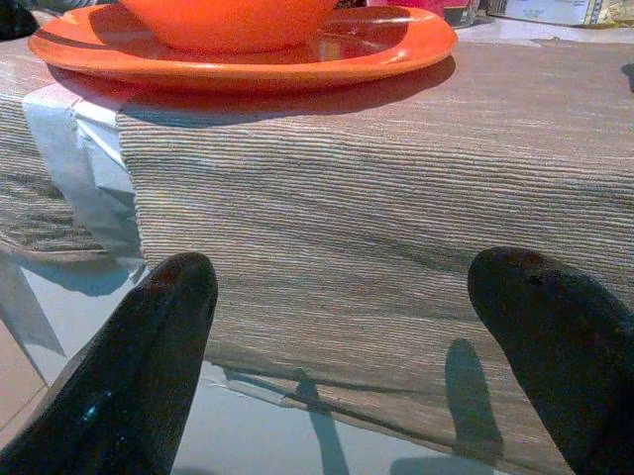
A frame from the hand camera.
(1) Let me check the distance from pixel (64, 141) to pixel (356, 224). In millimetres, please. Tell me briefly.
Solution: The distance is about 122 mm.
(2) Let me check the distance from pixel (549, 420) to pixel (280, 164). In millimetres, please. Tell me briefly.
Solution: The distance is about 101 mm.
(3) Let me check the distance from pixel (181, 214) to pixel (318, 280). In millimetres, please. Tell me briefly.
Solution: The distance is about 59 mm.
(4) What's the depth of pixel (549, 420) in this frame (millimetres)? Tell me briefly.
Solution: It's roughly 77 mm from the lens.
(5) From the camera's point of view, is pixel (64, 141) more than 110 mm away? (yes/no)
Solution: yes
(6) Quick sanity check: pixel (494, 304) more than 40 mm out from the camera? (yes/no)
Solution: yes
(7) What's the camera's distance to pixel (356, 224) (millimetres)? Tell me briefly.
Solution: Maybe 137 mm.
